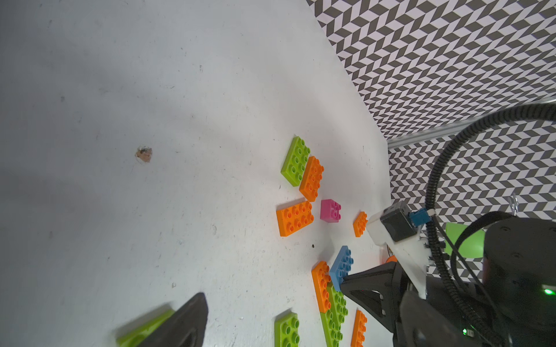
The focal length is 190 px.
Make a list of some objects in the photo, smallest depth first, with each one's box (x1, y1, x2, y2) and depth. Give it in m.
1. green toy brick: [275, 313, 300, 347]; 0.225 m
2. orange toy brick: [276, 201, 314, 237]; 0.254 m
3. green toy brick: [281, 136, 310, 187]; 0.266 m
4. orange toy brick: [299, 156, 324, 202]; 0.294 m
5. orange toy brick: [312, 261, 331, 313]; 0.296 m
6. green toy brick: [320, 310, 343, 347]; 0.300 m
7. green toy brick: [327, 282, 348, 330]; 0.305 m
8. pink toy brick: [320, 199, 341, 223]; 0.325 m
9. orange toy brick: [351, 310, 367, 347]; 0.386 m
10. orange toy brick: [353, 212, 367, 237]; 0.452 m

